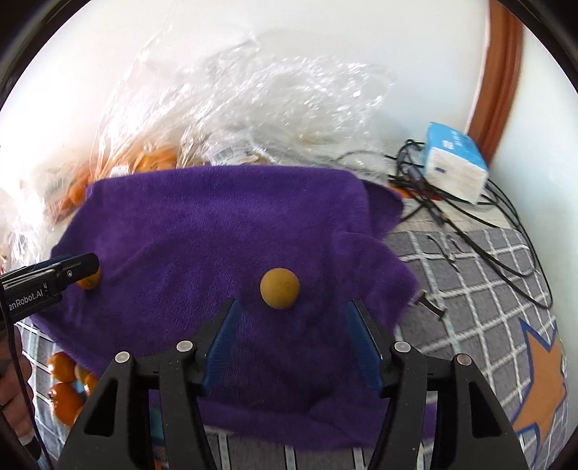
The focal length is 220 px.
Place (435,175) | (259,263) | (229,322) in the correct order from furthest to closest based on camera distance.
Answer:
(435,175) > (259,263) > (229,322)

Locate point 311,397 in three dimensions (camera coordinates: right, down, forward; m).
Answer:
(0.011, 0.093, 0.114)

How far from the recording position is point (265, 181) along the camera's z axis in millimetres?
205

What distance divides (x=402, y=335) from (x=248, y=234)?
14.9 cm

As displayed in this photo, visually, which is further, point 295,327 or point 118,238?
point 118,238

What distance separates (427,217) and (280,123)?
20.4cm

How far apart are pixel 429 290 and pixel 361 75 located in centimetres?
21.6

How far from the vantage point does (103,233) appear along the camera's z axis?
0.195 meters

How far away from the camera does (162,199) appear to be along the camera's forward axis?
21.7 cm

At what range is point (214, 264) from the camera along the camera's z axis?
0.173 m

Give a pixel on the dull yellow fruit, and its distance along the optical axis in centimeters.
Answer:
(280, 287), 14.0 centimeters

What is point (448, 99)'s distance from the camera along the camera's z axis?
10.52 inches

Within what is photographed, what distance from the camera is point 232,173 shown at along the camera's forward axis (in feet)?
0.672

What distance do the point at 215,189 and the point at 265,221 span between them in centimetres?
6.6

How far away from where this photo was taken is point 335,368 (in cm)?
12.4

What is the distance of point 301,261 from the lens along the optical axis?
0.175m

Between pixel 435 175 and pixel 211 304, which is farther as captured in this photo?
pixel 435 175

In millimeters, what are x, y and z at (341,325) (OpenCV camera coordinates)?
(32, 53, 142)
